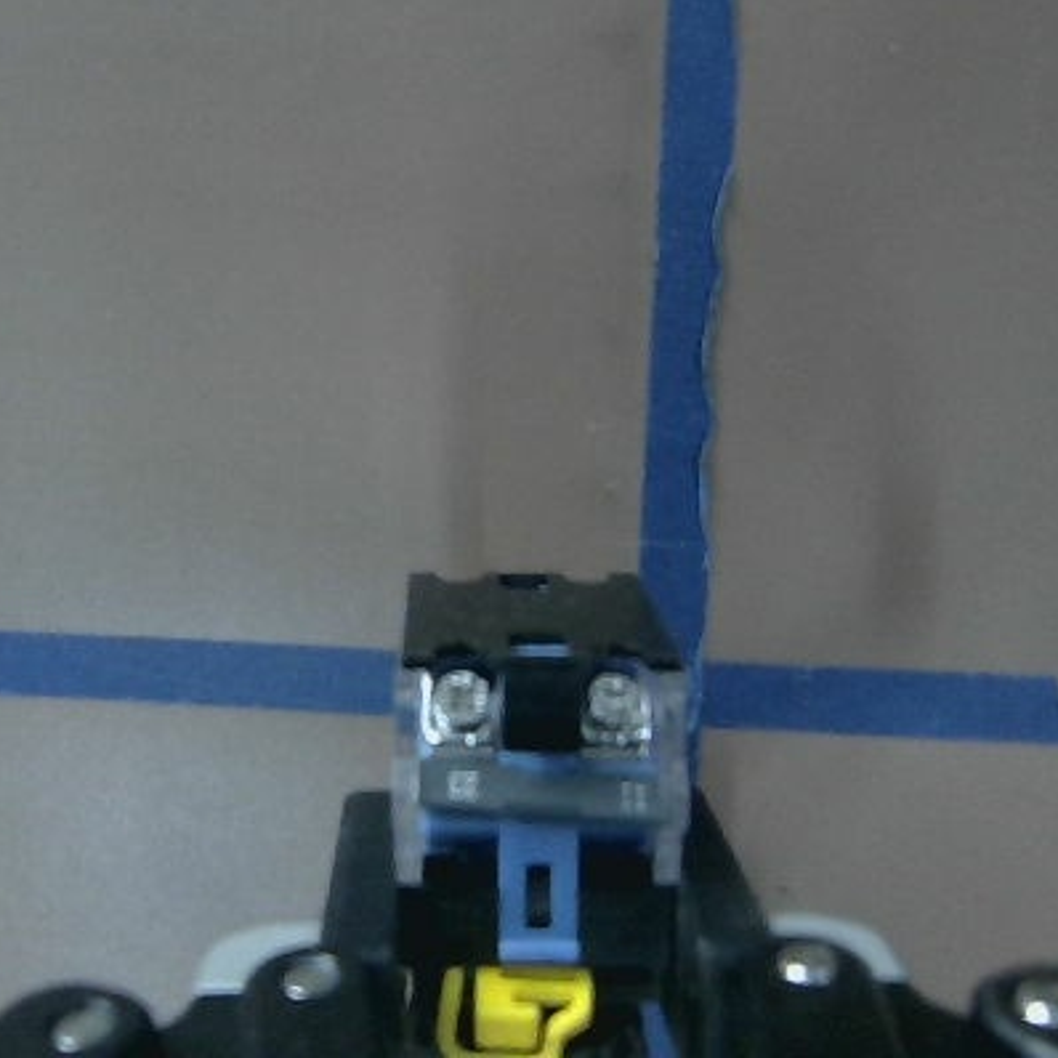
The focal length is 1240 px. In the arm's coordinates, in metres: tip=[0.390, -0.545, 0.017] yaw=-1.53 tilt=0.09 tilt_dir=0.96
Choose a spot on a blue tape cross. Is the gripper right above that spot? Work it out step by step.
Blue tape cross: pixel (758, 697)
Going straight down, the gripper lands at: (522, 868)
Error right in the picture ≈ 0.034 m
Error up in the picture ≈ 0.017 m
Picture right, in the arm's axes = (cos(yaw), sin(yaw)) = (cos(-1.53), sin(-1.53)) = (0.041, -0.999)
Picture up, in the arm's axes = (-sin(yaw), cos(yaw)) = (0.999, 0.041)
Move = error right × picture right + error up × picture up = 0.034 × (0.041, -0.999) + 0.017 × (0.999, 0.041) = (0.018, -0.033) m
New position = tip + move = (0.390, -0.545) + (0.018, -0.033) = (0.408, -0.578) m
Length of the move = √(0.018² + (-0.033)²) = 0.038 m
Lined up (within 0.02 m)? 0.038 ≥ 0.02, so no
